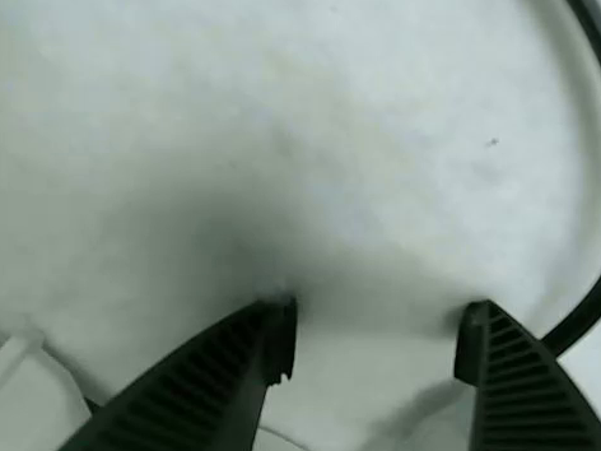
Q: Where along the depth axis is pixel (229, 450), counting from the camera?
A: About 9.7 centimetres
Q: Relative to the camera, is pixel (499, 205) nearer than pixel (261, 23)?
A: Nope
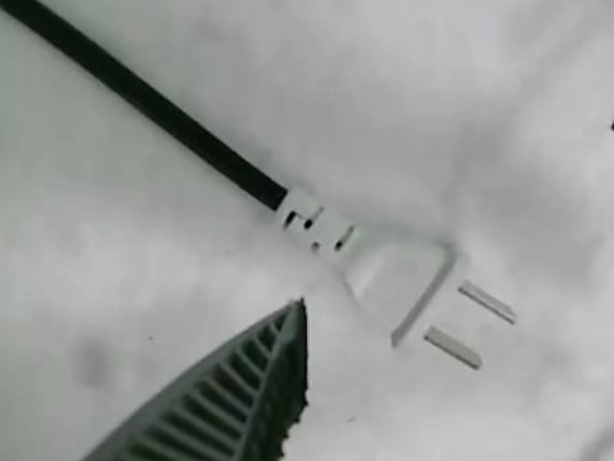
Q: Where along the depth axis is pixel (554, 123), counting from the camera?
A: About 12.3 centimetres
